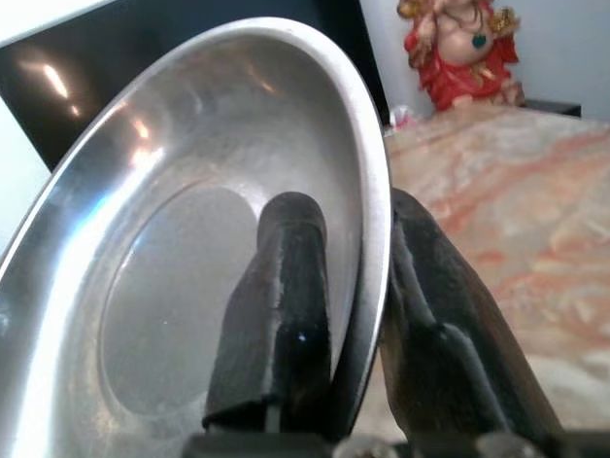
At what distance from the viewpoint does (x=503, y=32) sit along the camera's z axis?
96.6cm

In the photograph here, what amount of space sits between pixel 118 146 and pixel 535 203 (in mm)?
402

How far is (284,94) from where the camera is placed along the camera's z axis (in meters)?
0.136

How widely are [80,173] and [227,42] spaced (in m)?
0.106

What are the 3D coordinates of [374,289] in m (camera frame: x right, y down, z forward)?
(0.012, 0.010, 0.065)

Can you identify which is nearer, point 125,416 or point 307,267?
point 307,267

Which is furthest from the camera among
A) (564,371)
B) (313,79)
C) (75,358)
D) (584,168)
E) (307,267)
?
(584,168)

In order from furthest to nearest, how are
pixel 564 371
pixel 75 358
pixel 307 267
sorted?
pixel 564 371, pixel 75 358, pixel 307 267

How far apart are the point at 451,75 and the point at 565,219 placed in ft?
2.514

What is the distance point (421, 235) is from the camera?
0.072m

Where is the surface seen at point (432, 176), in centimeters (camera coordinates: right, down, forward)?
(19.5, -8.0, 59.2)

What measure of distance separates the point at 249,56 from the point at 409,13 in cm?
105.3

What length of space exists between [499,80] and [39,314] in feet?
3.574

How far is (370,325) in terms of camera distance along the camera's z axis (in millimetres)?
64

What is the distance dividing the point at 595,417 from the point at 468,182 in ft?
1.214

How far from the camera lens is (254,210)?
0.139m

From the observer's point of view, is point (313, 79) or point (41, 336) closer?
point (313, 79)

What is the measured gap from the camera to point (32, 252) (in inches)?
7.35

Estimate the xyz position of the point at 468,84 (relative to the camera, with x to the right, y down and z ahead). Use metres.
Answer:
(0.422, -0.373, 0.993)

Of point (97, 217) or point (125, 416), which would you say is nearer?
point (125, 416)

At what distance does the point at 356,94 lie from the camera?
0.091 meters

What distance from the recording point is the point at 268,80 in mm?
139

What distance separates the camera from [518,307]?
0.946 ft
